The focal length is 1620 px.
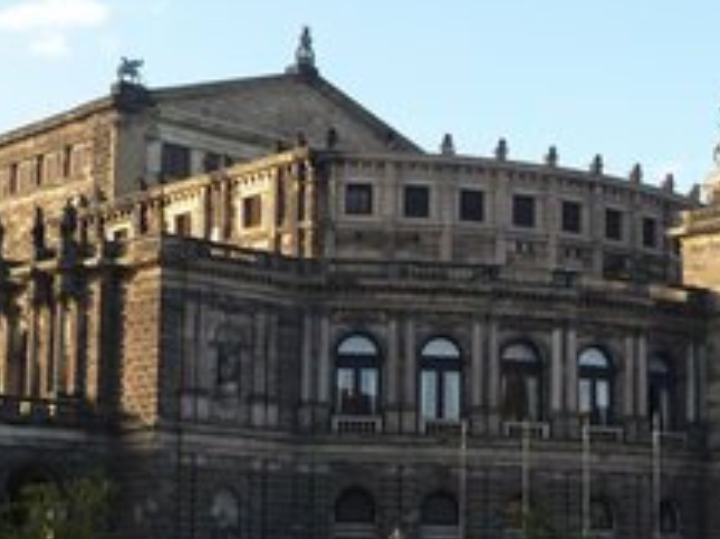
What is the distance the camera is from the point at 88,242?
260 ft

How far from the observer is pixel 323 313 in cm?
7856

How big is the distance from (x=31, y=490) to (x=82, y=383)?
36.8 feet

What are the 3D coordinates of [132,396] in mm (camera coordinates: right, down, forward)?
(-10417, 5839, 73632)

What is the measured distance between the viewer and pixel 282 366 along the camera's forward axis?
7735cm

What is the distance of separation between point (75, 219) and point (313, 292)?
12255mm

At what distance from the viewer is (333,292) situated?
78577mm

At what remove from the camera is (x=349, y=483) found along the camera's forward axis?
7737 centimetres

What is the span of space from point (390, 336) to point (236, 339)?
8.09 meters

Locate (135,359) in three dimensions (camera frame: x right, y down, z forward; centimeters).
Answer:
(-1027, 416, 7383)

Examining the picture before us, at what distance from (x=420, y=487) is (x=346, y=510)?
3752mm

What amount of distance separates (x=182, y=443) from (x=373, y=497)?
10898 millimetres

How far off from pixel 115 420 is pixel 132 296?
5.80 meters

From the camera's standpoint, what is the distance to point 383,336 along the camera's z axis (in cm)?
7949

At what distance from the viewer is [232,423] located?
74316 millimetres

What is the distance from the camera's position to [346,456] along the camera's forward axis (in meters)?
77.2

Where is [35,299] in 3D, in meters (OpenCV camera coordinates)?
(-16.00, 1.52, 79.63)

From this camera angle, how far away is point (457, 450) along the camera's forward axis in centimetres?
7828
